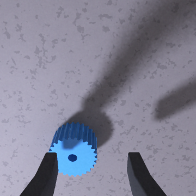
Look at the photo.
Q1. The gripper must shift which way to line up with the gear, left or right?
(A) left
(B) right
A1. A

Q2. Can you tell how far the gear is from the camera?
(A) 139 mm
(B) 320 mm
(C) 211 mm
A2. A

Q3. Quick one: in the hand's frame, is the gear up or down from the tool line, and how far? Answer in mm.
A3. Up: 3 mm

